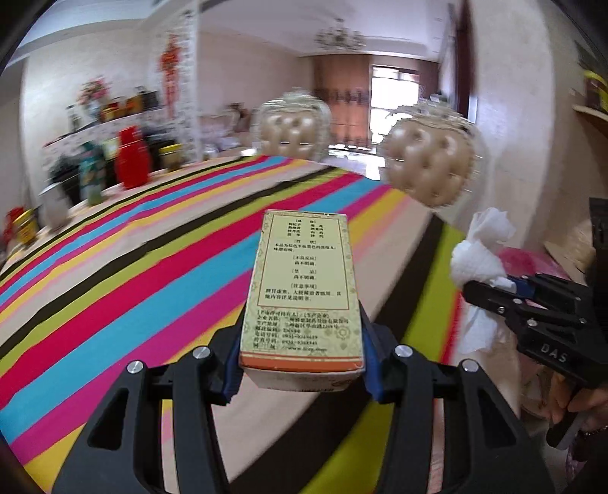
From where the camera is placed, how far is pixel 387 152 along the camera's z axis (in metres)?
0.961

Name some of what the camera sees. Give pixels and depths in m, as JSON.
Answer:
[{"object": "carton box", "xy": [304, 289], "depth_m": 0.105}]

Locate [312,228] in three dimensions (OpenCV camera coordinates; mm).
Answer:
(5, -12, 133)

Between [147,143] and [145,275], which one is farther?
[147,143]

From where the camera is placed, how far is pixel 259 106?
374.8cm

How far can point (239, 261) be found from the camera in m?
0.325

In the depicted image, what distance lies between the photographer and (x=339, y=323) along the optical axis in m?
0.095

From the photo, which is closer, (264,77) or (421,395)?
(421,395)

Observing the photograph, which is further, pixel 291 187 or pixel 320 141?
pixel 320 141

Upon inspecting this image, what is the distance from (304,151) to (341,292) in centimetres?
128.0

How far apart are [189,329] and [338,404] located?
6.61 inches

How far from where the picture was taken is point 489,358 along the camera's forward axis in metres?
0.175

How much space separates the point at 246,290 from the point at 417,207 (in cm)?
43.7

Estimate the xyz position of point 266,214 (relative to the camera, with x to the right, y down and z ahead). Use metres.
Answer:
(-0.022, -0.021, 0.139)

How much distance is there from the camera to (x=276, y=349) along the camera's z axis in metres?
0.086

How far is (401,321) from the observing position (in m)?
0.232

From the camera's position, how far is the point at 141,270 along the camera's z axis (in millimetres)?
302

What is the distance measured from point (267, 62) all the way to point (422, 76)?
3.103 meters
